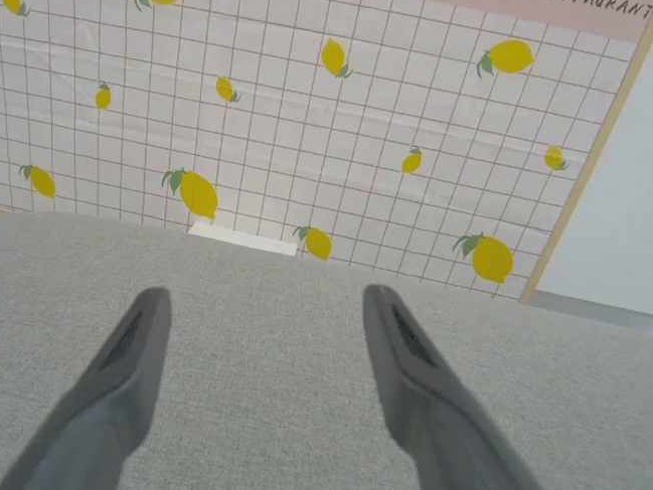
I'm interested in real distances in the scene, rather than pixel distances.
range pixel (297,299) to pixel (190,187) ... 64.6 cm.
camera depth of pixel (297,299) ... 41.6 cm.
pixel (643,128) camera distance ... 108.7 cm.
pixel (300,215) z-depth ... 100.7 cm.
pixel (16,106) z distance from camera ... 92.3 cm.
